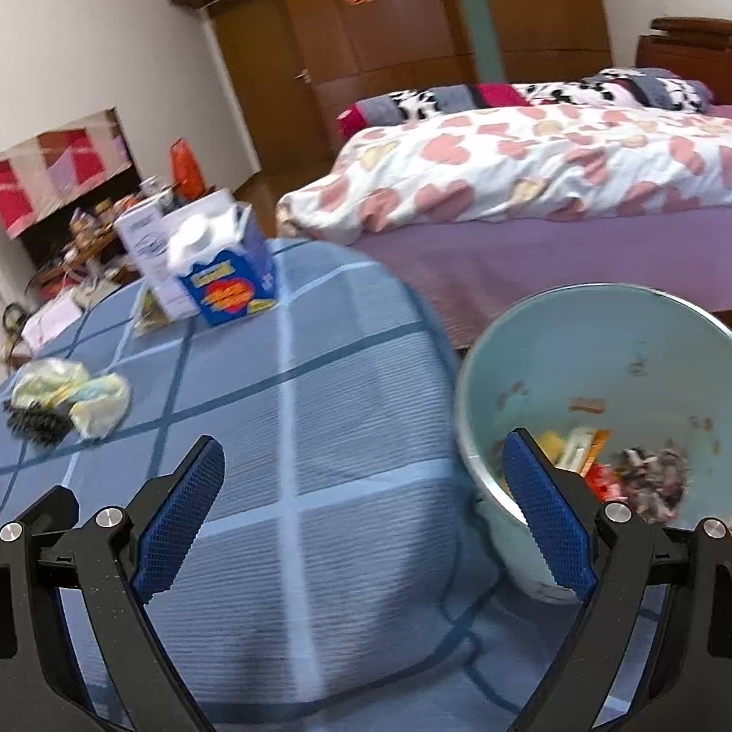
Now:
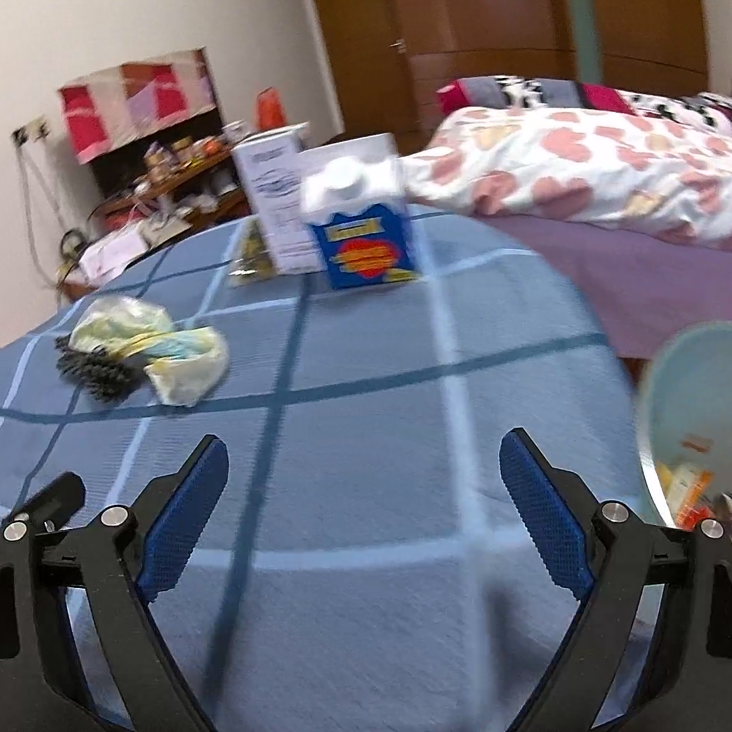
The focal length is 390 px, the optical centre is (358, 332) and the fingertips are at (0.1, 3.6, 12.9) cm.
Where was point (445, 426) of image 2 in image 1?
[278, 422]
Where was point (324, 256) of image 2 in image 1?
[196, 301]
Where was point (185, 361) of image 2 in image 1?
[95, 401]
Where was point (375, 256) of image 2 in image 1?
[234, 293]
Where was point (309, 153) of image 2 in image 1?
[168, 217]
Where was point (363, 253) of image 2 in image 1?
[225, 292]
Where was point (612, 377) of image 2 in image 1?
[422, 358]
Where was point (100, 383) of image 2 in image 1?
[38, 431]
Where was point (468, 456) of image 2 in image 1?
[290, 443]
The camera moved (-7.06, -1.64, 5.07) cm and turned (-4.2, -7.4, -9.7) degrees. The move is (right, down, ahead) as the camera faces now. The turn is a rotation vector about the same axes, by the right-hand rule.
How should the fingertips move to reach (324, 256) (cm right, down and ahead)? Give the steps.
In image 1: (196, 301)
Lens distortion: too large to triangulate
Depth: about 29.9 cm
Right of the camera = (x - centre x) * depth / focal length = (324 - 358) * 29.9 / 390 = -2.6 cm
Down from the camera = (y - centre y) * depth / focal length = (256 - 332) * 29.9 / 390 = -5.8 cm
Offset = (right, down, depth) - fingertips = (-2.6, -5.8, 29.9) - (0.1, 3.6, 12.9) = (-2.7, -9.4, 17.0) cm
If I closed now, would that point be between the fingertips? no
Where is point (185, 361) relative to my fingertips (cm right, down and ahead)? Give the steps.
In image 1: (95, 401)
Lens distortion: too large to triangulate
Depth: about 23.4 cm
Right of the camera: about -11.2 cm
Down from the camera: about 1.9 cm
Offset = (right, down, depth) - fingertips = (-11.2, 1.9, 23.4) - (0.1, 3.6, 12.9) = (-11.3, -1.7, 10.5) cm
If I closed now, would that point be between the fingertips? no
